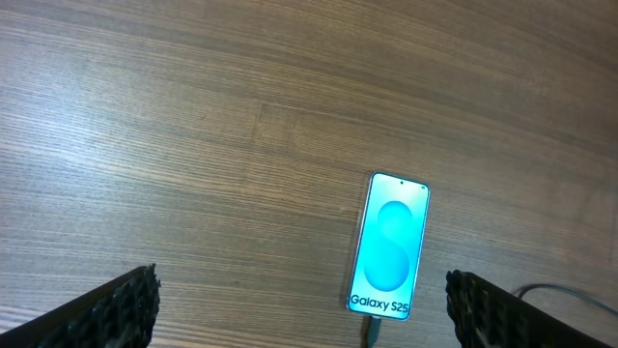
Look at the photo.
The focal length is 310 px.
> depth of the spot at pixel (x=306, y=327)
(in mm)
About 310 mm.
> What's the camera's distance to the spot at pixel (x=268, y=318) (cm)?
Its depth is about 30.3 cm.
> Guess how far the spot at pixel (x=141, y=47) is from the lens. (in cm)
I'd say 30.4 cm.
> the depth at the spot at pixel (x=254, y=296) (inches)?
11.9 in or so.
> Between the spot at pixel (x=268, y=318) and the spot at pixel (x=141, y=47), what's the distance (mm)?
Somewhere around 291 mm.
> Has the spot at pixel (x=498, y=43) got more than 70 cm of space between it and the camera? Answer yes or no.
No
